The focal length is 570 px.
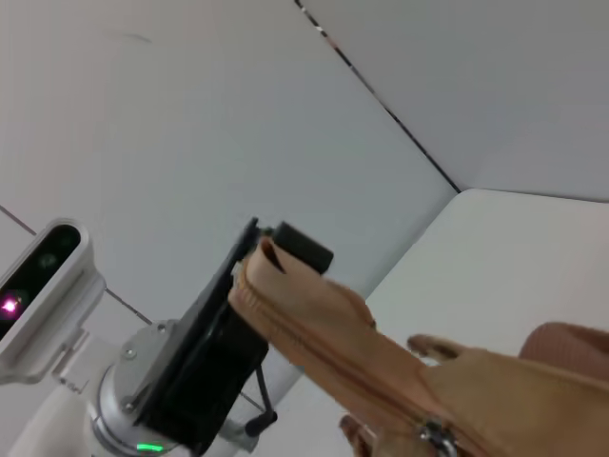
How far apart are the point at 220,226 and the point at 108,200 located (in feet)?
0.44

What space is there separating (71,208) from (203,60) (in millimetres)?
226

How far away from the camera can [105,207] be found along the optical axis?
2.155ft

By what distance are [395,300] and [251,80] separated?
0.33 m

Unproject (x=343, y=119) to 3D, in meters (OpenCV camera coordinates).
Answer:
(0.042, -0.144, 0.750)

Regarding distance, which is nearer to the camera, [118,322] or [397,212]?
[118,322]

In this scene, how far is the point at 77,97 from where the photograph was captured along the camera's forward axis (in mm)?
632

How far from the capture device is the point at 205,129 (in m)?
0.69

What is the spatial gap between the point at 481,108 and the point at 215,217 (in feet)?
1.09

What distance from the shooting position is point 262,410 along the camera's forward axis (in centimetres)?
76.1

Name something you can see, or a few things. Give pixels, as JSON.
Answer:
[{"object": "tan zipper", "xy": [333, 366]}]

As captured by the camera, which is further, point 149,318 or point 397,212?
point 397,212

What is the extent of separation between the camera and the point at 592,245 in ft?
1.78

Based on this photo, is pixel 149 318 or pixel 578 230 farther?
pixel 149 318

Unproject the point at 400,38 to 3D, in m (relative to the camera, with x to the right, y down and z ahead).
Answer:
(0.095, -0.203, 0.615)

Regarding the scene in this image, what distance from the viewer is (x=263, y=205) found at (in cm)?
72.7

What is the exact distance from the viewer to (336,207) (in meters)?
0.76

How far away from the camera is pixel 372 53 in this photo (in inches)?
27.03
